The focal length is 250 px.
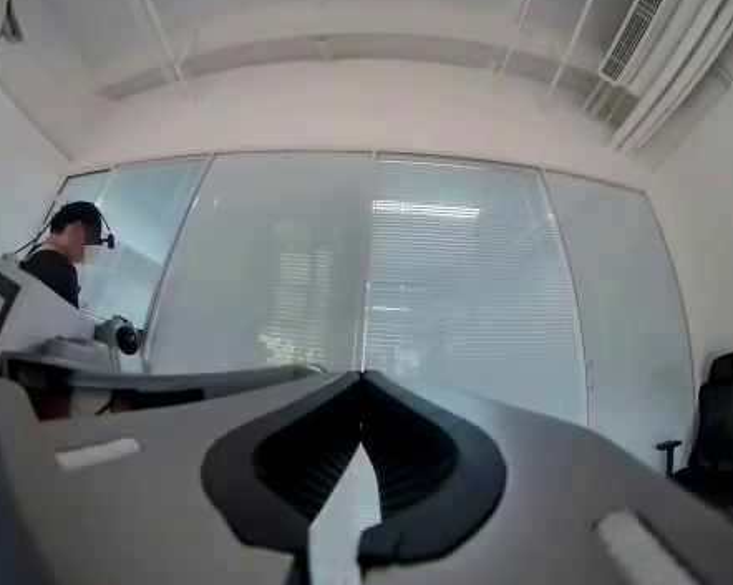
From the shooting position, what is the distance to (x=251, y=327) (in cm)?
106.5

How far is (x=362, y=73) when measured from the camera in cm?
154.0

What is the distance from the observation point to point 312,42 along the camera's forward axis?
4.749 feet

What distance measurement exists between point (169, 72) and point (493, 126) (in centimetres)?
275.4

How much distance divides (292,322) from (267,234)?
46.2cm

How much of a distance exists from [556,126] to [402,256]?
5.826 feet

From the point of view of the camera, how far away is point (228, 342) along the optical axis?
1046 millimetres

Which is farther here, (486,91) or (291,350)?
(486,91)

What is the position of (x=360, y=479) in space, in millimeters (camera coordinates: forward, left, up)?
(858, 18, -706)

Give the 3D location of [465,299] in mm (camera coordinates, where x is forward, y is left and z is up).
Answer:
(1109, -448, -38)

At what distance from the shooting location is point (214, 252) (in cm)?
114.9

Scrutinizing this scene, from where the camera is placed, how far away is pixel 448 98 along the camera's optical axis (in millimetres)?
1473

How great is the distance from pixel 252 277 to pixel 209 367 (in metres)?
0.456

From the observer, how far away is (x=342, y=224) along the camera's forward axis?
119.0 centimetres

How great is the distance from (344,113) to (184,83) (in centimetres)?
150.3

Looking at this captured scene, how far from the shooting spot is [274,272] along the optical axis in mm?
1126

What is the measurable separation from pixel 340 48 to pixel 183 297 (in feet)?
7.450

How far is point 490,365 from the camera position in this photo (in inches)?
40.82

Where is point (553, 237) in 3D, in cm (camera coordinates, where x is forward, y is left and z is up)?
(120.1, -105.1, 27.1)

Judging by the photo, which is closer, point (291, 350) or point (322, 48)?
point (291, 350)
